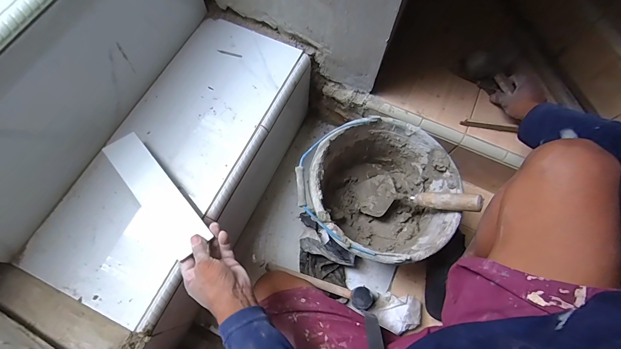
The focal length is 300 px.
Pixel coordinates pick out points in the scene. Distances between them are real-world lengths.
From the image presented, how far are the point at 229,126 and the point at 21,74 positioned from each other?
0.380m

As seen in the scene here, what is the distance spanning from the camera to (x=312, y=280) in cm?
69.3

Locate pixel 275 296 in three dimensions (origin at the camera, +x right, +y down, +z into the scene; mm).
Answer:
(-66, 229, 573)

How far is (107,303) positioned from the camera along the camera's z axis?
47.7 centimetres

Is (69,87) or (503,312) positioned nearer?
(503,312)

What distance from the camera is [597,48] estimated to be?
0.715m

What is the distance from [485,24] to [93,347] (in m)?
1.027

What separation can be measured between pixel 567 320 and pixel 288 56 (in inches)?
24.20

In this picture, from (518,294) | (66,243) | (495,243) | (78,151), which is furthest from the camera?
(78,151)

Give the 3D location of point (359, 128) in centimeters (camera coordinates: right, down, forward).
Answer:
(10.3, -9.9, 65.0)

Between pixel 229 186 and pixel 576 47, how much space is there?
86.9cm

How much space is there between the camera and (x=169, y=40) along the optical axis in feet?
2.317

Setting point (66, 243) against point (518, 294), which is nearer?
point (518, 294)

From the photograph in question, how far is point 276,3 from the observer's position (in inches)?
23.78

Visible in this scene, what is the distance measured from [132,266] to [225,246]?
0.523 feet

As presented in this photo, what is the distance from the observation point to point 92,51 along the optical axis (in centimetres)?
61.7

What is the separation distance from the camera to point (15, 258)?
498mm

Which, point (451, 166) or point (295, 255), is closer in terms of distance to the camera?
point (451, 166)

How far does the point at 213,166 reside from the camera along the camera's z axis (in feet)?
1.858

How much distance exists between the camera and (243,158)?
575 mm

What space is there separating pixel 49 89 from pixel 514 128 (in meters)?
0.956

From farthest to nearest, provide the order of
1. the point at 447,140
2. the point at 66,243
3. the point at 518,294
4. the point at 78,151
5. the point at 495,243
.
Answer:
1. the point at 447,140
2. the point at 78,151
3. the point at 66,243
4. the point at 495,243
5. the point at 518,294

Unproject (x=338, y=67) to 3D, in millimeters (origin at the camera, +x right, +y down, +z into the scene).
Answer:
(63, -241, 688)
